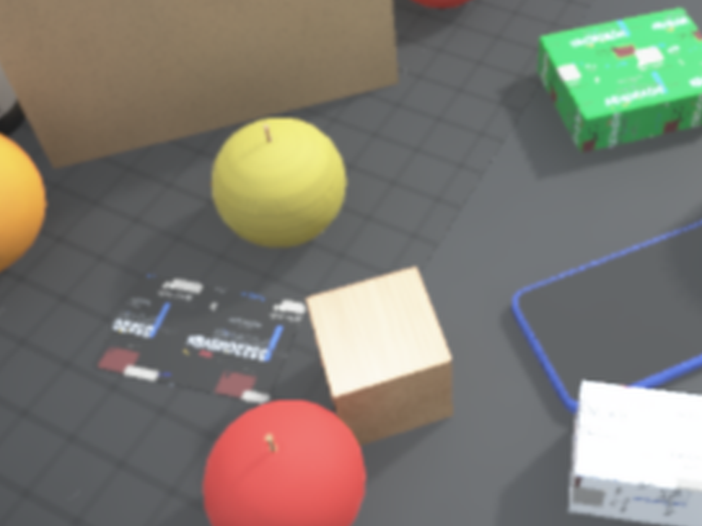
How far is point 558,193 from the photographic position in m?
0.479

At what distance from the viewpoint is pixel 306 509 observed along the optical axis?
1.121 ft

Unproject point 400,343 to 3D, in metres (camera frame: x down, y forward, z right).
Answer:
(0.033, 0.377, 0.021)

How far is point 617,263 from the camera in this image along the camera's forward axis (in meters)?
0.438

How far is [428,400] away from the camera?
15.41 inches

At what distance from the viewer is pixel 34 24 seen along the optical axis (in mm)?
451

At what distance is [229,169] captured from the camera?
43.8 centimetres

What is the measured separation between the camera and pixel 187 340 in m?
0.447

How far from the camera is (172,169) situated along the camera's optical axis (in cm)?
51.6

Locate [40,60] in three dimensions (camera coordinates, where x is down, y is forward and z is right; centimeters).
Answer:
(-10.2, 46.8, -15.3)

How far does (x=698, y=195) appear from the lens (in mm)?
468
